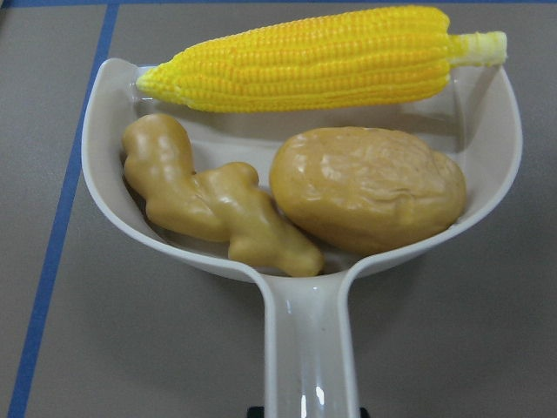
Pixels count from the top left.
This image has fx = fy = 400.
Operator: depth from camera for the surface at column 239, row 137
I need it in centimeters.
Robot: around 24.4 cm
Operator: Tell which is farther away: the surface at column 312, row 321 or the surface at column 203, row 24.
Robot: the surface at column 203, row 24
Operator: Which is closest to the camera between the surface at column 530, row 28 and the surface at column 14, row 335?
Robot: the surface at column 14, row 335
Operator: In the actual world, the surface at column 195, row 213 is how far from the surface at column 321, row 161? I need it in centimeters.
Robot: around 6.3 cm
